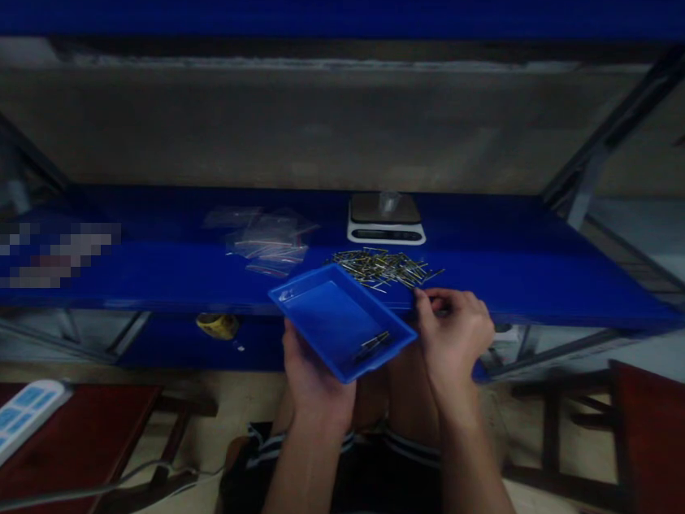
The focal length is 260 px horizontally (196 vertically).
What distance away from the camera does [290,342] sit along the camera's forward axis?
26.9 cm

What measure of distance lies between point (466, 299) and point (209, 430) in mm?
920

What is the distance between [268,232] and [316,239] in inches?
3.43

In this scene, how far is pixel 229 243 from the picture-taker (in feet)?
1.432

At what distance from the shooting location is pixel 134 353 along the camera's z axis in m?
0.947

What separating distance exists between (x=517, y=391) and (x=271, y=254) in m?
1.029

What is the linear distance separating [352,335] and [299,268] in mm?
152

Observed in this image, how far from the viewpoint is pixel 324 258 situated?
1.364ft

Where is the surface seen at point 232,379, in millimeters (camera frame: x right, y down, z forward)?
(-414, 611, 952)

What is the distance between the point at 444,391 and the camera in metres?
0.266

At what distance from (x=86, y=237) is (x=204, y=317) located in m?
0.428

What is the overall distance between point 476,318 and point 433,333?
51mm

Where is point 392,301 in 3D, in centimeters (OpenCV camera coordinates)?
(6.7, 8.1, 35.4)

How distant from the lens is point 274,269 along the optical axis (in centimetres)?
38.7

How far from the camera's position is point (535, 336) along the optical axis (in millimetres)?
632

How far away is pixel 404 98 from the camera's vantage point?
603 millimetres

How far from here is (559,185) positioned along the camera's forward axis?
0.585 metres

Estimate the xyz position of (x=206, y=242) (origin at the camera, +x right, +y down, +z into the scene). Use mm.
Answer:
(-359, -49, 669)
